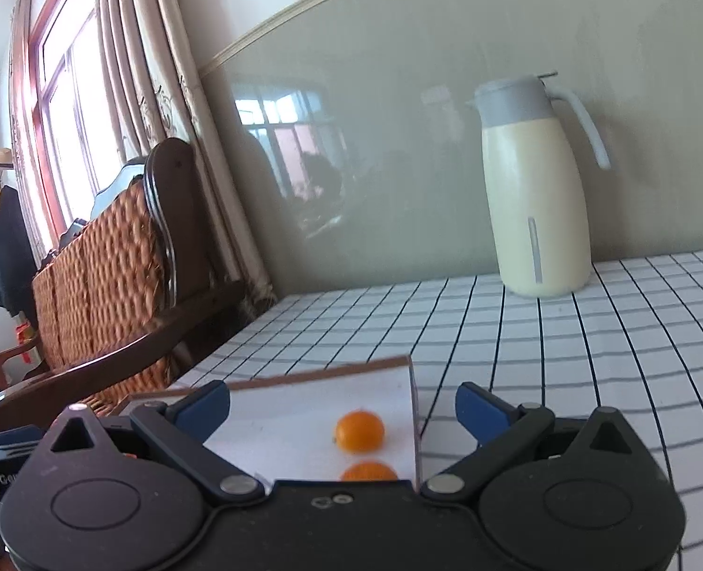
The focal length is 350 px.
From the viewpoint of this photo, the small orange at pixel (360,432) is 0.241 meters away.
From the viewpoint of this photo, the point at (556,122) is 0.336 meters away.
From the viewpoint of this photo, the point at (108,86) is 0.669 meters away.
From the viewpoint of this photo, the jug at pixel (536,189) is 0.356 meters away.
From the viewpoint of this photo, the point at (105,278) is 0.746 meters away.
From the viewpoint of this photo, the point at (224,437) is 0.307 meters away.
